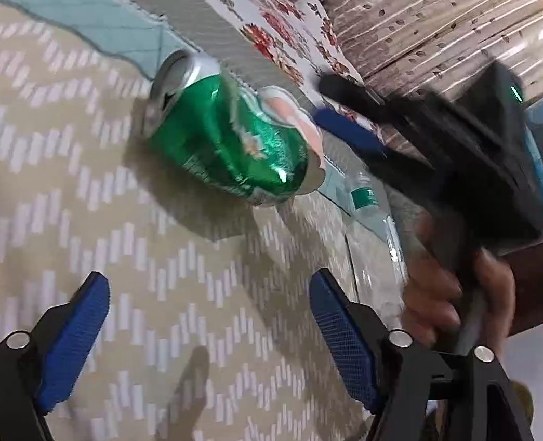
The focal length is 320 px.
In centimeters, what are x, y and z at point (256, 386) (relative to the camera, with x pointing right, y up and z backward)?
(-0.5, -10.5, -18.3)

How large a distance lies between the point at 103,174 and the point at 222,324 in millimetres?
105

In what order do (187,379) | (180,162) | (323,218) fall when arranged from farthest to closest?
(323,218)
(180,162)
(187,379)

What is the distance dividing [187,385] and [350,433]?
0.750 ft

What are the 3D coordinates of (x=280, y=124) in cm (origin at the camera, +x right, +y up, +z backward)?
(0.7, 6.0, -19.6)

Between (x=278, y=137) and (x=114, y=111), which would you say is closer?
(x=114, y=111)

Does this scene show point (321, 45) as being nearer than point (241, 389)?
No

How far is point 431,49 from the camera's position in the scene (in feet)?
4.239

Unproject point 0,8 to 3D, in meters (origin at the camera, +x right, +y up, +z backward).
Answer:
(-0.144, 0.118, -0.098)

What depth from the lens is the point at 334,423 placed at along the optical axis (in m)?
0.251

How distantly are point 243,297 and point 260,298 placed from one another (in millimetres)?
19

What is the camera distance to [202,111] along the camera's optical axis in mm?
148

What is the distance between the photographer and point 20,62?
108 millimetres

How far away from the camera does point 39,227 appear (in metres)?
0.104

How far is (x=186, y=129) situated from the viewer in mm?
151

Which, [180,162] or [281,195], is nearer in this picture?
[180,162]

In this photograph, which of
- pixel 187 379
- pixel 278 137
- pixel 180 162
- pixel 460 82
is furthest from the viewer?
pixel 460 82

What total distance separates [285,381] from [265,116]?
17.9cm

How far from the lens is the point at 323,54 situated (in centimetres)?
124.9

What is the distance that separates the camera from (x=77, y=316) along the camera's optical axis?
3.09 inches

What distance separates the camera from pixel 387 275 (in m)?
0.557

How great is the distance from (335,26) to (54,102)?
184.7cm

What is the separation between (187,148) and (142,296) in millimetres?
77
